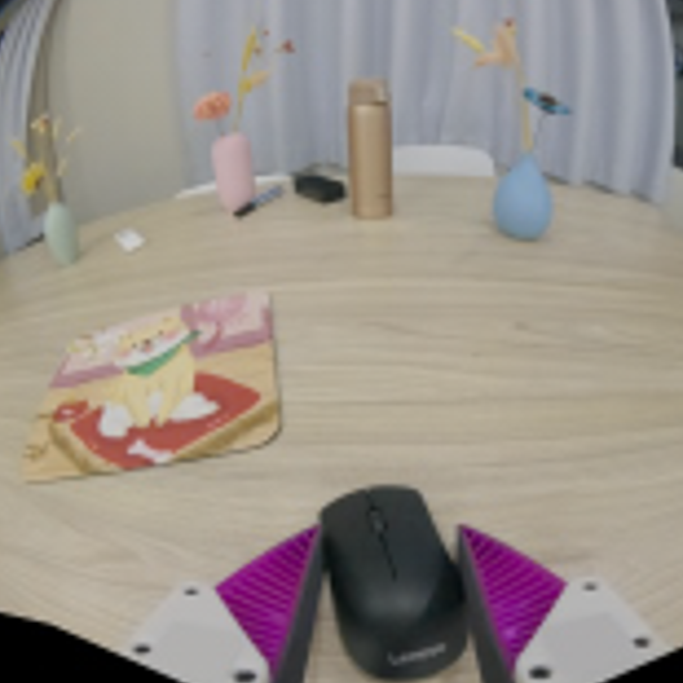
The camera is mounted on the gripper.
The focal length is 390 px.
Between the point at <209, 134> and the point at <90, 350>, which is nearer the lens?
point at <90, 350>
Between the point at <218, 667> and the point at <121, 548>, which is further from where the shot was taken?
point at <121, 548>
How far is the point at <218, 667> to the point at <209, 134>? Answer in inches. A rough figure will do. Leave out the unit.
53
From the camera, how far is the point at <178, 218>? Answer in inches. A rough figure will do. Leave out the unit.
27
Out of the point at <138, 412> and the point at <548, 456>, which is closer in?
point at <548, 456>
